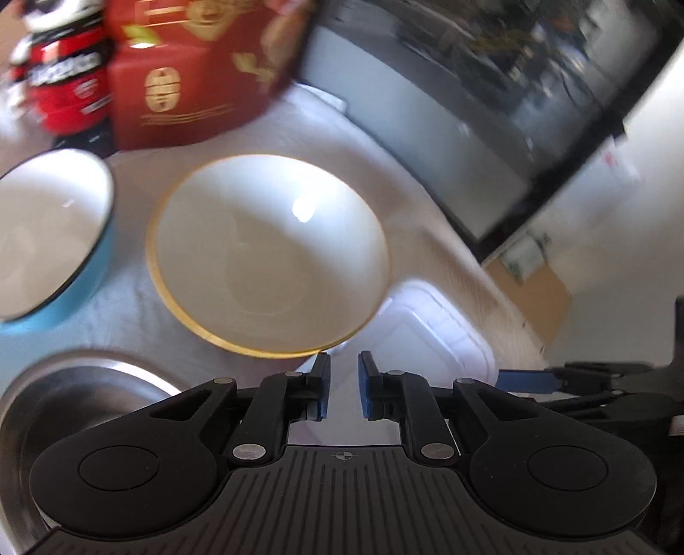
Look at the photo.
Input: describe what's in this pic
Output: A black two-finger gripper is over a table with a few bowls, a white plastic tray, a red package and a red and black item, with a dark reflective panel at the upper right.
Input: If you stretched a string from the red snack bag at (193, 77) straight to the steel bowl at (86, 393), how long would it be? [centimeters] No need to be exact. Leave out the unit.
Output: 26
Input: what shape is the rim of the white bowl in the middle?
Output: Its rim is round, appearing as an oval from this angle.
Input: What's the depth to the red snack bag at (193, 77)? [centimeters] No need to be exact. Leave out the unit.
Output: 21
Input: Could you estimate how far the dark screen at (470, 107) is from the camera? [centimeters] No need to be exact. Leave out the unit.
Output: 24
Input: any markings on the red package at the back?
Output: Yes, it has gold markings, including an emblem on its front.
Input: Tell me the distance between the dark screen at (470, 107) and the shallow white plastic tray at (440, 329). [centimeters] No need to be exact. Leave out the unit.
Output: 20
